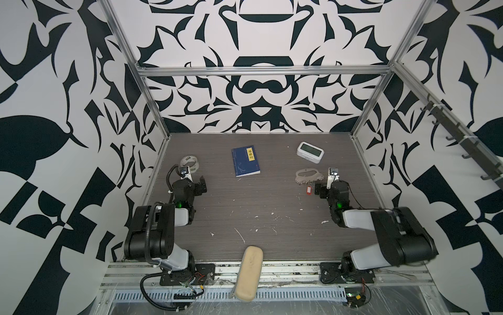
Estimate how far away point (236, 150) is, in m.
1.131
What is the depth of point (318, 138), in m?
1.258
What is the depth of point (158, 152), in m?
1.200
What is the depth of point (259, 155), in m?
1.116
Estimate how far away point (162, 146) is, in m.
1.236
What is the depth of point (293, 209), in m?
0.925
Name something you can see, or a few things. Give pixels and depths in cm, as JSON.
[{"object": "beige wrist rest pad", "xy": [250, 273], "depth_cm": 72.4}]
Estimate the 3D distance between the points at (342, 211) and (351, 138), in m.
0.691
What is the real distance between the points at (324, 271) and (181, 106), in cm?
104.7
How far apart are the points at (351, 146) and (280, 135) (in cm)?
43.3
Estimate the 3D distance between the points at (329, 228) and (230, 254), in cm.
43.9
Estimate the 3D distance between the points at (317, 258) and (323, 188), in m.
0.283
